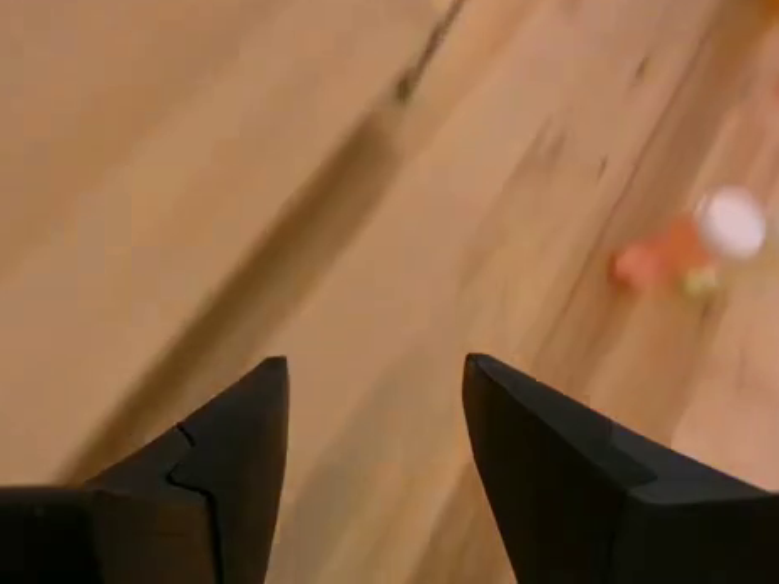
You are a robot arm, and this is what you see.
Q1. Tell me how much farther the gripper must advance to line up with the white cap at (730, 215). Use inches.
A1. 4.7 inches from the fingertips.

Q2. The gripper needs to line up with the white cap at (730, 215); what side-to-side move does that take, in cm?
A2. Looks like 15.3 centimeters right.

